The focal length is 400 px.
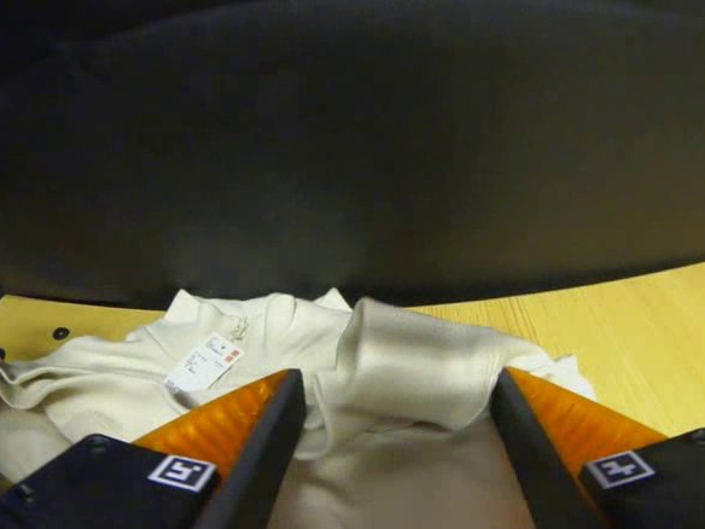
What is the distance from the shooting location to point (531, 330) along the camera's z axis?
0.257 metres

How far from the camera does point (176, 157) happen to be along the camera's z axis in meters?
0.188

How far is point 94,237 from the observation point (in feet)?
0.831

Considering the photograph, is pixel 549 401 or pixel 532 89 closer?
pixel 549 401

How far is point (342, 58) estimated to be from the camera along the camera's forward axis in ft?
0.455

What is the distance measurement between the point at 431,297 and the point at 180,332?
8.07 inches

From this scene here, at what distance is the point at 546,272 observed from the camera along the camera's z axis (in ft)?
0.857

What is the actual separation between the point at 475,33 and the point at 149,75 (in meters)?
0.150

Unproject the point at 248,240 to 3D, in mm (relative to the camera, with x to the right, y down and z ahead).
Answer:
(-68, -16, 244)

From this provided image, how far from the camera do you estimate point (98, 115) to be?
162mm

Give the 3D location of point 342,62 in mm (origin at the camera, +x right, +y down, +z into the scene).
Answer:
(-6, -94, 140)

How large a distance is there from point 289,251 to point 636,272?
0.277 meters

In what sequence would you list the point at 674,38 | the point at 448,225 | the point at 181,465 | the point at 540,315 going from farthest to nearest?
the point at 540,315 > the point at 448,225 > the point at 674,38 > the point at 181,465

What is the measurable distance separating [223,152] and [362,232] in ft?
0.318

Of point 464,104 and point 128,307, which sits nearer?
point 464,104

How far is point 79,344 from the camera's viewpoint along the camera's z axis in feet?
0.908

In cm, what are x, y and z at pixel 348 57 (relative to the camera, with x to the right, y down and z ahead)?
(-0.4, -9.6, 13.8)

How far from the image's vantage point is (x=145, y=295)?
32.3 cm

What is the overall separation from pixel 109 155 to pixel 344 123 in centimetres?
14.1

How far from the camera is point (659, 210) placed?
0.657 feet

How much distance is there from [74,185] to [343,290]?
21.4 centimetres

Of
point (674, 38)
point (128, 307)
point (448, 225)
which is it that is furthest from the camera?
point (128, 307)

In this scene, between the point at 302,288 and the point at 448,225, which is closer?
the point at 448,225
